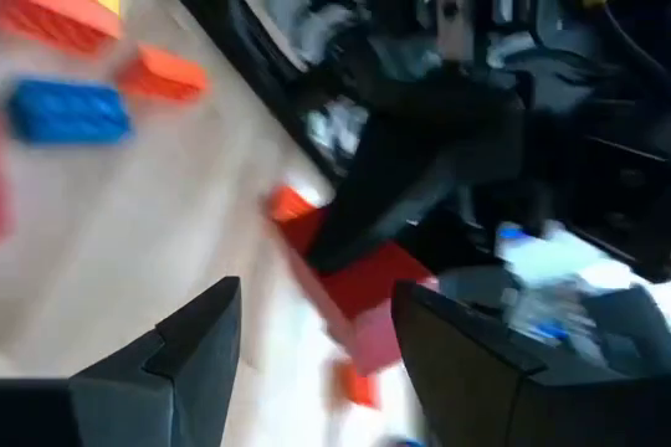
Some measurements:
**Question:** Which way is the red plastic block near (76, 25), left or right of the gripper jaws?
**Answer:** left

**Question:** Please estimate how far the red plastic block near (76, 25) lies ahead of the gripper tips along its pointing axis. Report lengths in m. Round it.
**Answer:** Approximately 0.18 m.

**Question:** How far should the fingers shift up or down, in the wrist frame, to be in line with the red plastic block near (76, 25) (m)? Round it.
**Answer:** Around 0.08 m up, I think.

